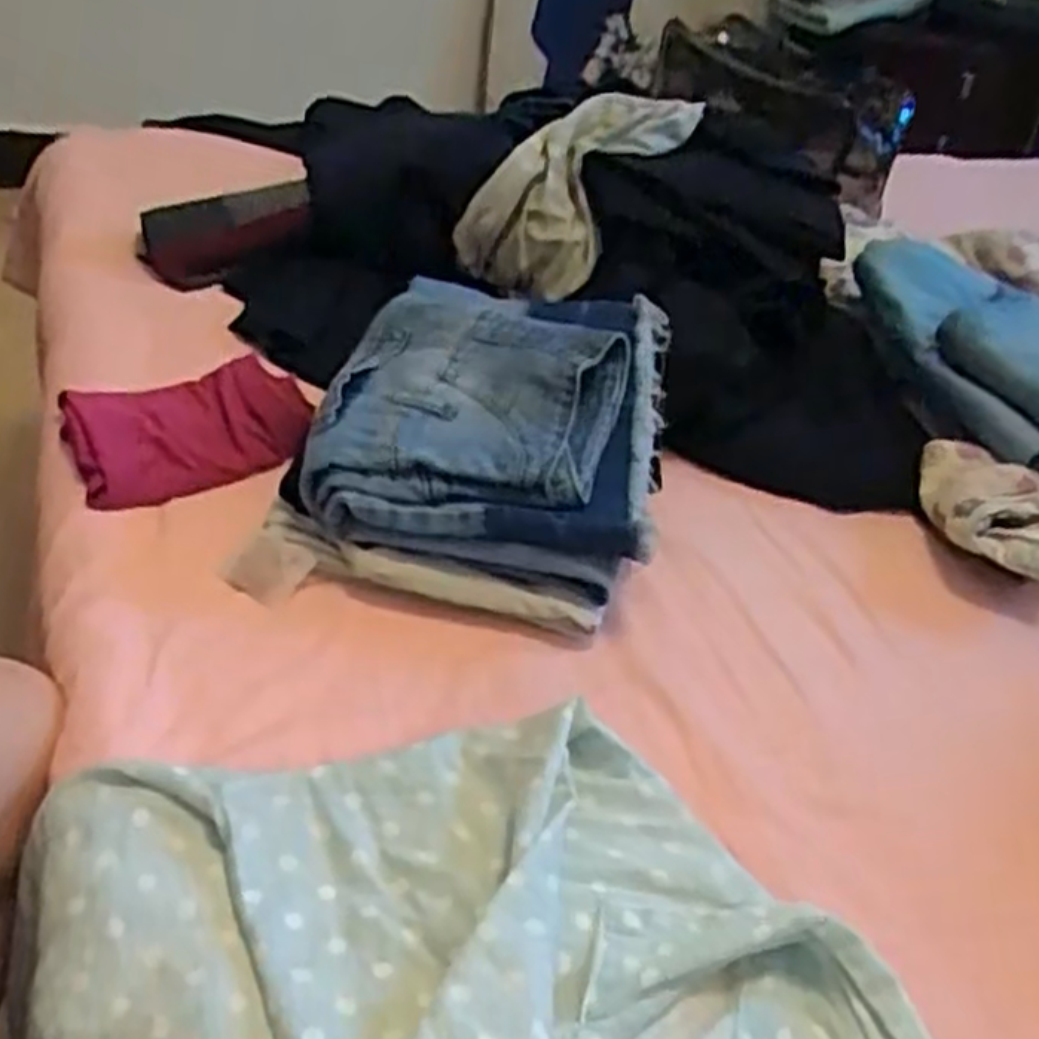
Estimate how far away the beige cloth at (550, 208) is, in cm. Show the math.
Edges: (636, 95), (497, 289)
Actual size: about 21.1 cm
Size in pixels = sqrt((636 - 497)^2 + (289 - 95)^2) = 239 px
Focal length: about 1100 px
Distance = focal length * actual size / size in pixels = 1100 * 21.1 / 239 = 97.1 cm
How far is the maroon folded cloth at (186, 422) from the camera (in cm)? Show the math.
Edges: (70, 457), (313, 406)
Actual size: about 17.1 cm
Size in pixels = sqrt((313 - 70)^2 + (457 - 406)^2) = 248 px
Distance = focal length * actual size / size in pixels = 1100 * 17.1 / 248 = 75.8 cm
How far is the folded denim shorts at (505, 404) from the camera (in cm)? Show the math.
Edges: (310, 429), (660, 429)
Actual size: about 23.2 cm
Size in pixels = 660 - 310 = 350 px
Distance = focal length * actual size / size in pixels = 1100 * 23.2 / 350 = 72.9 cm
